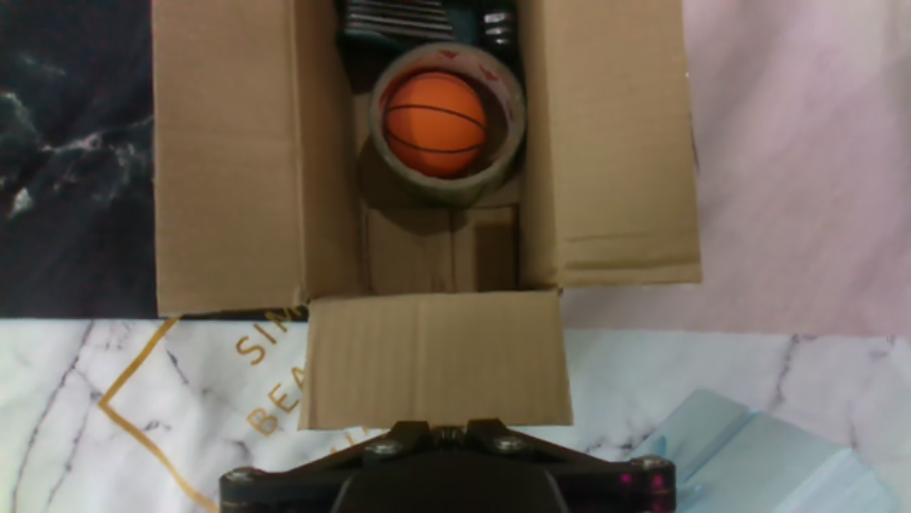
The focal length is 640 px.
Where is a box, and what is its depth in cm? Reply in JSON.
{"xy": [429, 284], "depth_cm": 40.2}
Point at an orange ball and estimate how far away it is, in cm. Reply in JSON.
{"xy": [434, 109], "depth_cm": 35.6}
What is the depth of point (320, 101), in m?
0.319
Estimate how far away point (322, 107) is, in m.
0.321
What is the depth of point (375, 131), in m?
0.357
